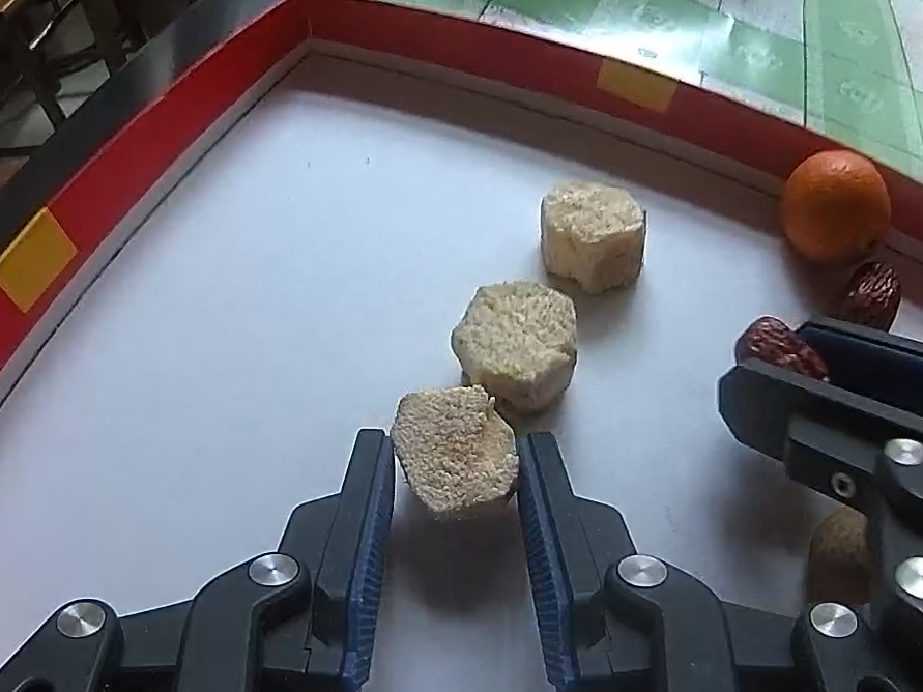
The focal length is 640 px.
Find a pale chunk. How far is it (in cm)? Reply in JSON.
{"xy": [589, 221], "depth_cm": 15.3}
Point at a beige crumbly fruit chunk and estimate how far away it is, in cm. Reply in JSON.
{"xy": [457, 450], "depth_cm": 11.6}
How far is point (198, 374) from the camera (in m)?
0.15
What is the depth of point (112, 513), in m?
0.13
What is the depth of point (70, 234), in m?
0.15
